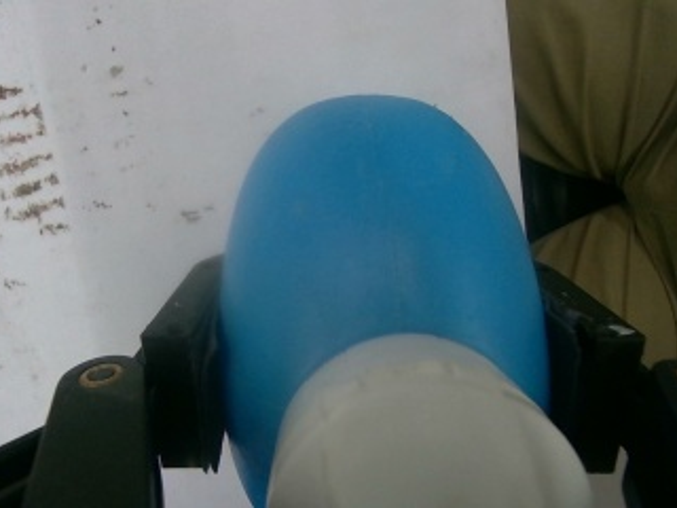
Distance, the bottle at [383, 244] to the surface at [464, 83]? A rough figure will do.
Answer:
17 cm.
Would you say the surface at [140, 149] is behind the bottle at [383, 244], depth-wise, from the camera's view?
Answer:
Yes.
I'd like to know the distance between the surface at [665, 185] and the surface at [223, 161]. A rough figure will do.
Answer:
34 cm.
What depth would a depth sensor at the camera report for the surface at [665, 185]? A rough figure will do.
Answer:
36 cm.
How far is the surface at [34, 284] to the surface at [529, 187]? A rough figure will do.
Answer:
43 cm.
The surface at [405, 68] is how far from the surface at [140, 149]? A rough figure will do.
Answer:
13 cm.
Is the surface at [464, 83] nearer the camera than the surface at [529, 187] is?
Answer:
Yes.
